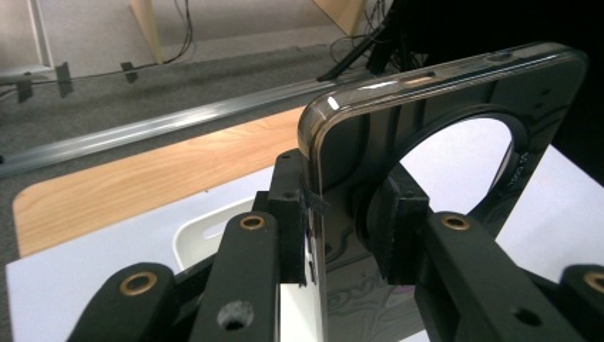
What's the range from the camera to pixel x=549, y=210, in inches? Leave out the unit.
18.9
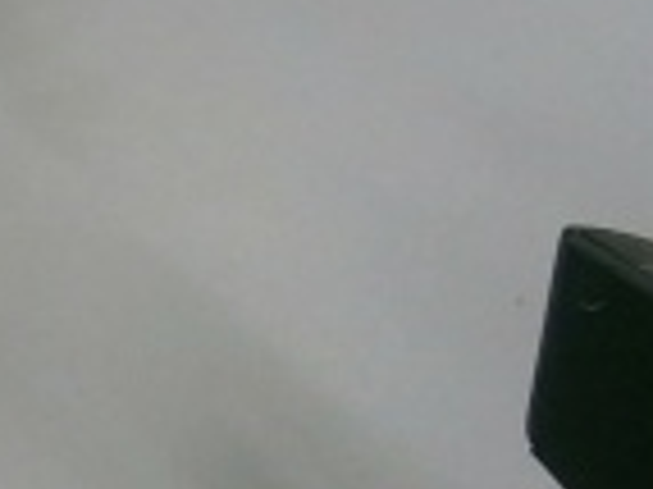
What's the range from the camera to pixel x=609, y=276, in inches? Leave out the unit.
3.9
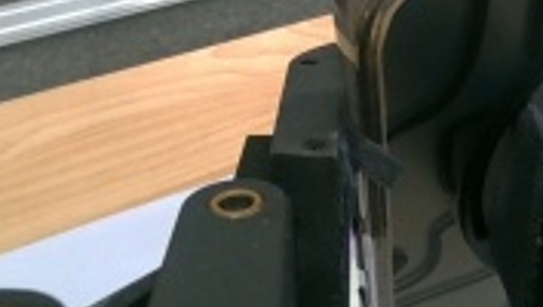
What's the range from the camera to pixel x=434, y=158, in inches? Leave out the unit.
3.5
